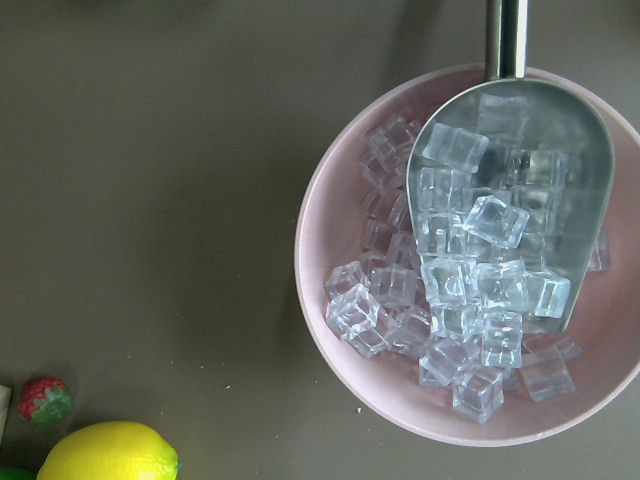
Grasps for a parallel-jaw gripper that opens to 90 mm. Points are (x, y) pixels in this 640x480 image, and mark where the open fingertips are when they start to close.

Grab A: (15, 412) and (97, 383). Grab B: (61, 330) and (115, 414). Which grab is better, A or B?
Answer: A

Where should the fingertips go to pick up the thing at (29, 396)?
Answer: [[33, 360], [74, 425]]

